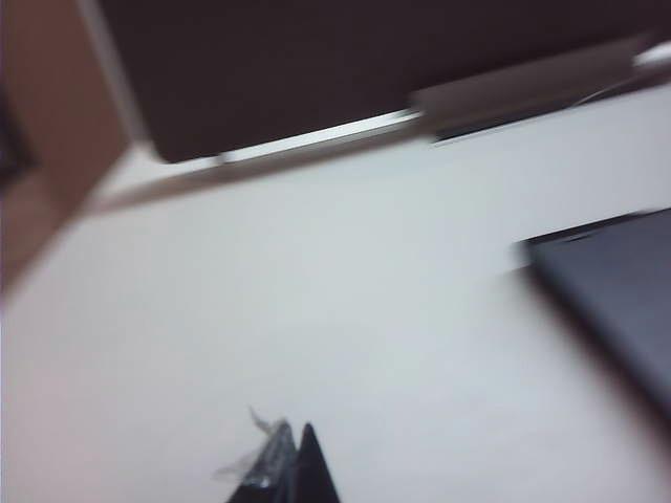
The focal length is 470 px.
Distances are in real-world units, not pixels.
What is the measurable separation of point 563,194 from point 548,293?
0.545 feet

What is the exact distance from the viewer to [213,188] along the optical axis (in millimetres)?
690

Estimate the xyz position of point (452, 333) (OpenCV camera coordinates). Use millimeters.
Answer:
(76, 57, 335)

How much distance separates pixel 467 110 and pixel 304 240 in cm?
40.1

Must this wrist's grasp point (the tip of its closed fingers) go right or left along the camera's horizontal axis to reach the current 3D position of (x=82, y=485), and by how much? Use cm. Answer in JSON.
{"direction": "left", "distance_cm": 14.6}

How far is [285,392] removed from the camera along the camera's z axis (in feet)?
1.039

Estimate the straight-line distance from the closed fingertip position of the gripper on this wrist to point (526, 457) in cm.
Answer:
19.5

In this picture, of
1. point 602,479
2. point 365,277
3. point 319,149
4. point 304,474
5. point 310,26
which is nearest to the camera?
point 304,474

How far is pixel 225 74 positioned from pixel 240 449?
57.1 cm

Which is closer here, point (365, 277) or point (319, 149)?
point (365, 277)

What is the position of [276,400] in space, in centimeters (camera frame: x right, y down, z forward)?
(-4.5, 9.7, 31.3)

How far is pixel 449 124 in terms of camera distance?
73.6 centimetres

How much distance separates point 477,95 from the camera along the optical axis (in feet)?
2.428

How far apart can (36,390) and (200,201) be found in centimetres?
33.8

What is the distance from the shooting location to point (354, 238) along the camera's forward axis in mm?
482

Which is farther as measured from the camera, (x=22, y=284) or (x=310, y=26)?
(x=310, y=26)

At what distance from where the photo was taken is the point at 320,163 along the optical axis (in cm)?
69.5

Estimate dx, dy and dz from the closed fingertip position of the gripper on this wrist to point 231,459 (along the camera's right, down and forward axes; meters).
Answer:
(-0.057, 0.083, 0.184)

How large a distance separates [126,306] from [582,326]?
0.387 meters

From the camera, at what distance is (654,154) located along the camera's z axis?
51.1 cm

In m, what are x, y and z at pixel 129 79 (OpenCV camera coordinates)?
(-0.305, -0.247, 0.680)

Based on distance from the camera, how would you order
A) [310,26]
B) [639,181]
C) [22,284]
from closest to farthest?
[639,181], [22,284], [310,26]

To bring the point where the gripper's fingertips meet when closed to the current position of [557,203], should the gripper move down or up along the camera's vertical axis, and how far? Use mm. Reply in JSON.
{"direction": "up", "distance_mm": 85}

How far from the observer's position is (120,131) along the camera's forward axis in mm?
1631

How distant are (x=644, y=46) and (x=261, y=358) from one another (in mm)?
768

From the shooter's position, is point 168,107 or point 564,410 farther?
point 168,107

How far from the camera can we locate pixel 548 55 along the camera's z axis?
752 mm
